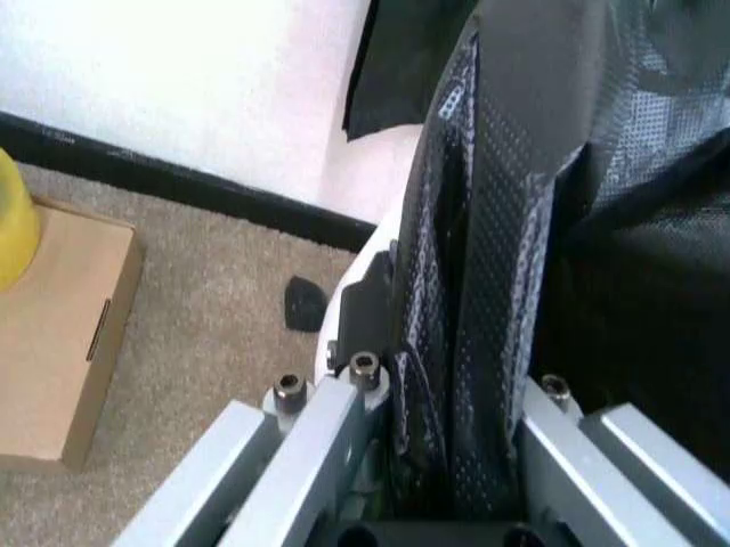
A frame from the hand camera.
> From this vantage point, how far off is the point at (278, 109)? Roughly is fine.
40 centimetres
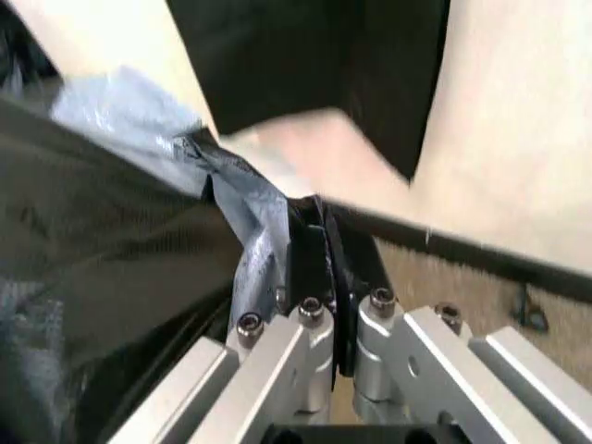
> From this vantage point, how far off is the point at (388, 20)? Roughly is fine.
26 centimetres
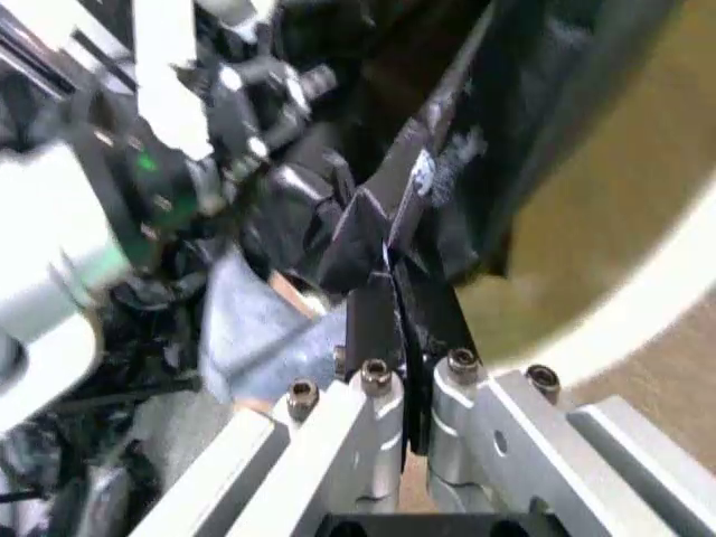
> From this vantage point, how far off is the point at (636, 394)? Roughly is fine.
37 centimetres
